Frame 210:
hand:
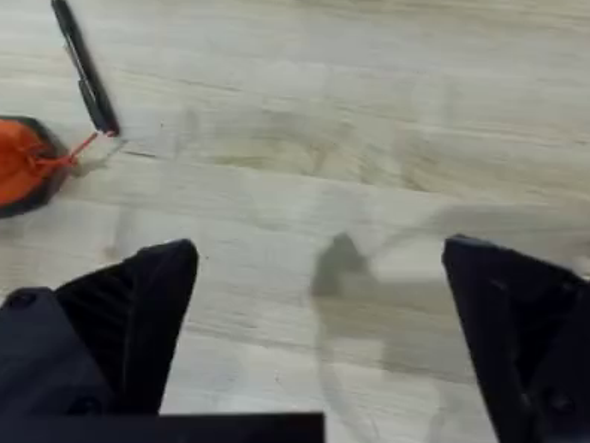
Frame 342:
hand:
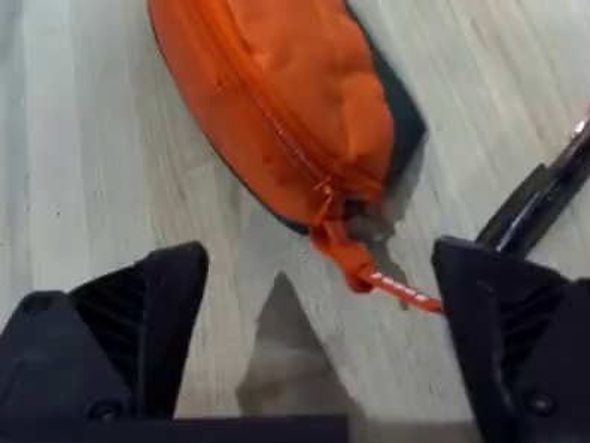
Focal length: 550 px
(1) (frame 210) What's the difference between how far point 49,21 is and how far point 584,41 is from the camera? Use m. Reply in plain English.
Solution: Point 49,21 sits 0.084 meters further back.
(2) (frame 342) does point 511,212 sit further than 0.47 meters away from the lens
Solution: nope
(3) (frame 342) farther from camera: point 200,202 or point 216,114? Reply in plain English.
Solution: That's point 200,202.
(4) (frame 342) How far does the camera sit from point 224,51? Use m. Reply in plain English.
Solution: Approximately 0.176 meters.
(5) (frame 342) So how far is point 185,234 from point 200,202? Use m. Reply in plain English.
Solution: roughly 0.019 meters
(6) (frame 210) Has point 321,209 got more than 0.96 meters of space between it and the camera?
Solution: nope
